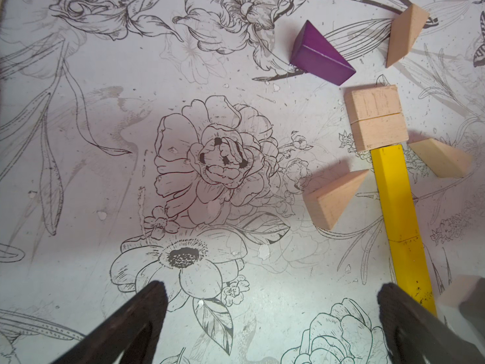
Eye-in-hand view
Operator: alignment move for the purple wedge?
Robot: Approximately 4.2 cm to the right and 8.5 cm up.
Operator: The distance from the gripper fingertips to the yellow stem is what?
Robot: Looks like 18.5 cm.
